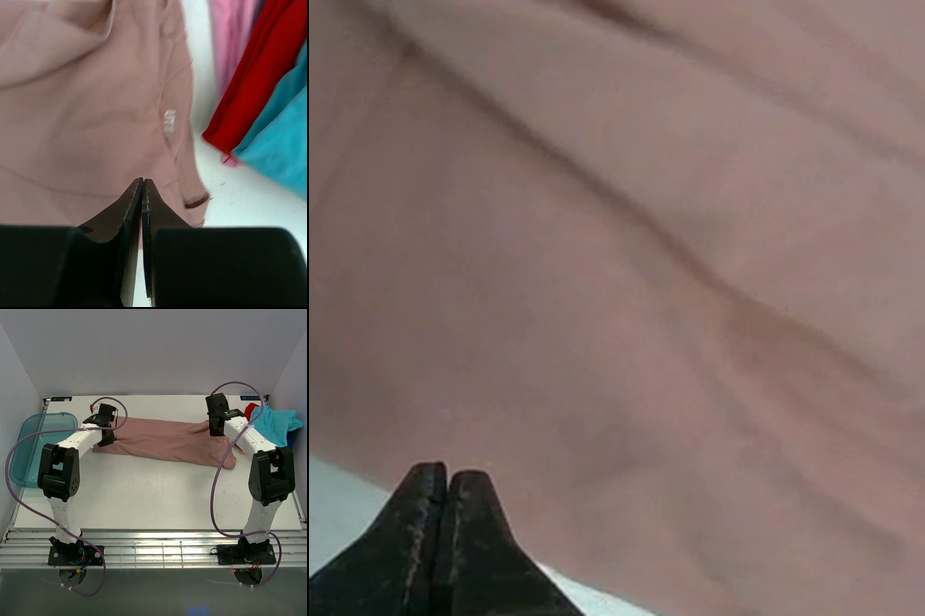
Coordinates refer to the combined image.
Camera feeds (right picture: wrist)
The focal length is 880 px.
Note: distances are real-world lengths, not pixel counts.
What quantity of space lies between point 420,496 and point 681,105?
77mm

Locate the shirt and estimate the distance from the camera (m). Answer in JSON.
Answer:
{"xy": [723, 183], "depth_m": 0.153}

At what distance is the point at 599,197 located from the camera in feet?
0.518

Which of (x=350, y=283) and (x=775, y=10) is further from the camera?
(x=775, y=10)

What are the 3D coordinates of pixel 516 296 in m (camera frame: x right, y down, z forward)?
(-0.018, -0.002, 0.154)

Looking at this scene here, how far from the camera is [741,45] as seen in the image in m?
0.187

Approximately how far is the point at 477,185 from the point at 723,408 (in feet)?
0.194

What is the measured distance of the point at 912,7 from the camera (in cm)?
19.1

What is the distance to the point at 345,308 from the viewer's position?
0.497ft

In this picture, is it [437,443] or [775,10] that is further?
[775,10]

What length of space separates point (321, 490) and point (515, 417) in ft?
0.205

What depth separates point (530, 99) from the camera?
15.0 cm

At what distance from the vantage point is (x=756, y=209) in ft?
0.502

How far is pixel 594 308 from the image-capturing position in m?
0.156

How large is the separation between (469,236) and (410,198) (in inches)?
0.49

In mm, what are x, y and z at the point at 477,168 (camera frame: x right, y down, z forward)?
(-25, -25, 157)

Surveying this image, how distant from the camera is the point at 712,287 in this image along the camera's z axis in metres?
0.159
